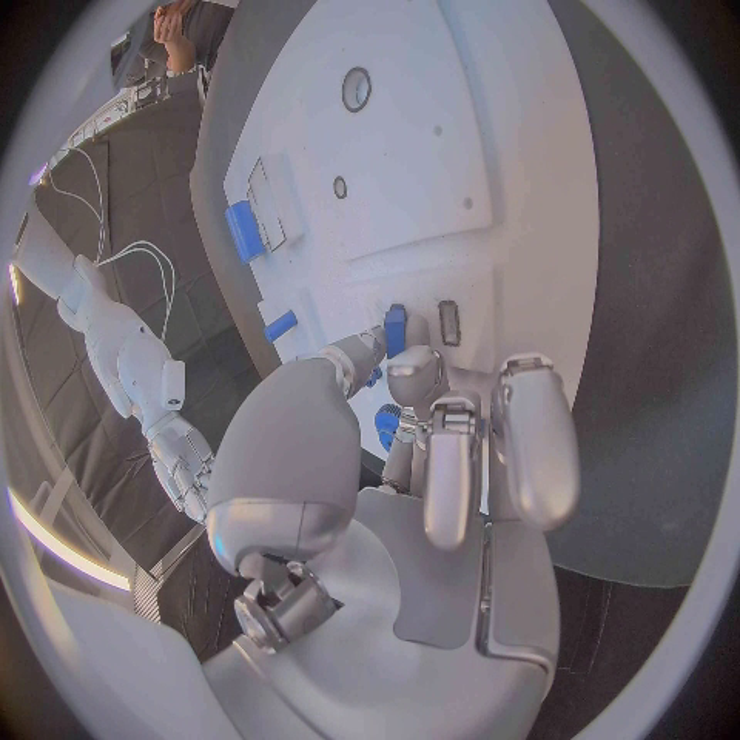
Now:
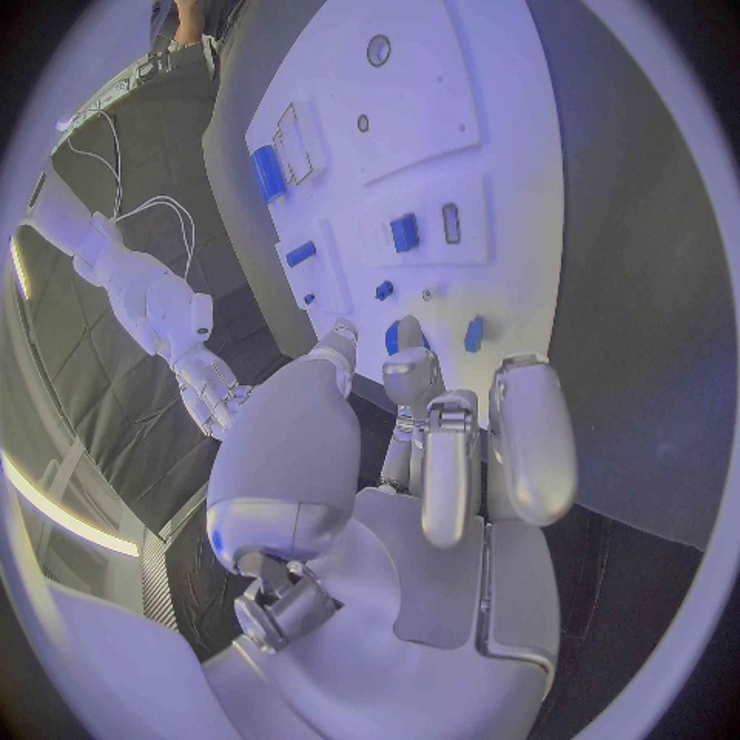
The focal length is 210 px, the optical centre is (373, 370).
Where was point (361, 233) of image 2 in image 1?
[344, 313]
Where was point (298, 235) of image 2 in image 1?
[278, 303]
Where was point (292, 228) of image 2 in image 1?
[272, 293]
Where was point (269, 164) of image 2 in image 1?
[244, 222]
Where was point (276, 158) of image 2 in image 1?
[252, 215]
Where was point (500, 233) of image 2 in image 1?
[509, 337]
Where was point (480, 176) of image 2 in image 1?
[490, 270]
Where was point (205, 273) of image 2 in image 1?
[196, 312]
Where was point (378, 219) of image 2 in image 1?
[363, 303]
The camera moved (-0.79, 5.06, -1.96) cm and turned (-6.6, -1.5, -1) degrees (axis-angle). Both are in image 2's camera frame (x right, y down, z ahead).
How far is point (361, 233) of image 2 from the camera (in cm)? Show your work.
Same point in image 1: (344, 313)
Lens distortion: too large to triangulate
Estimated depth ~ 19.8 cm
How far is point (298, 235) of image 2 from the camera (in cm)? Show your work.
Same point in image 1: (278, 303)
Lens distortion: too large to triangulate
Estimated depth ~ 25.9 cm
